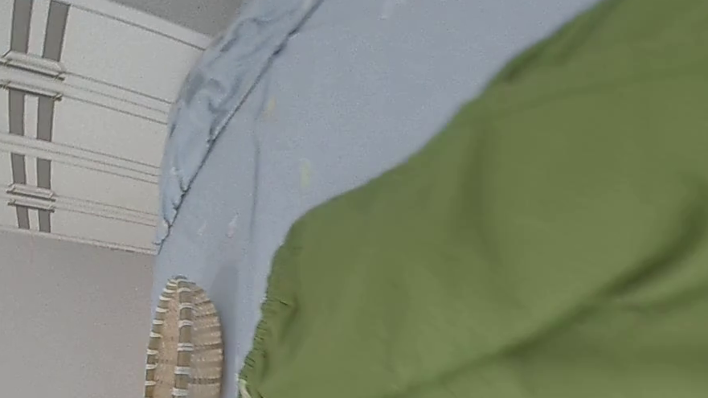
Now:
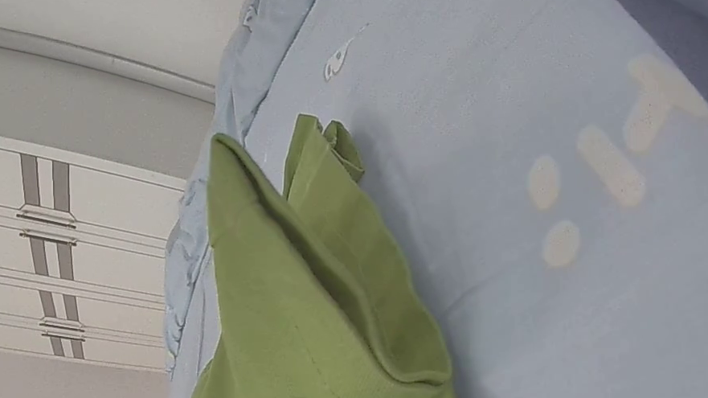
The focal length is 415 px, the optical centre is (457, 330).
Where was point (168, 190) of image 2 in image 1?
[174, 41]
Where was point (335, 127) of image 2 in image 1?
out of view
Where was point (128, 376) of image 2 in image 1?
[95, 254]
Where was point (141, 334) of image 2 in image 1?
[116, 206]
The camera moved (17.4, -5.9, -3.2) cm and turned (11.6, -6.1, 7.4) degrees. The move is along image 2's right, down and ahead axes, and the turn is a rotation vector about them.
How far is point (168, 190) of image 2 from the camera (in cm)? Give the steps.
Same point in image 1: (174, 41)
Lens distortion: too large to triangulate
Estimated depth ≈ 123.0 cm
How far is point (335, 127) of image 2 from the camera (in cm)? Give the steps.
Same point in image 1: out of view, so can't triangulate
Estimated depth ≈ 18.8 cm
